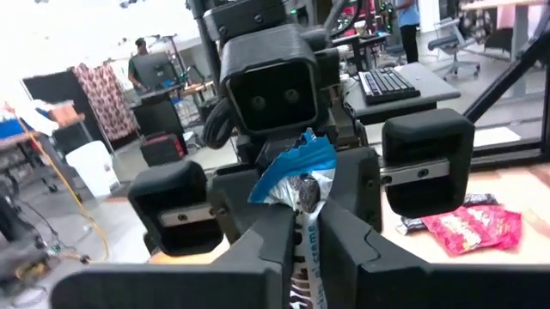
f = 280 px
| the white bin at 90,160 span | 0.7 metres |
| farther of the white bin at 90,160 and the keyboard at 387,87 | the white bin |
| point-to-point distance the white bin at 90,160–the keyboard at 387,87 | 3.8 metres |
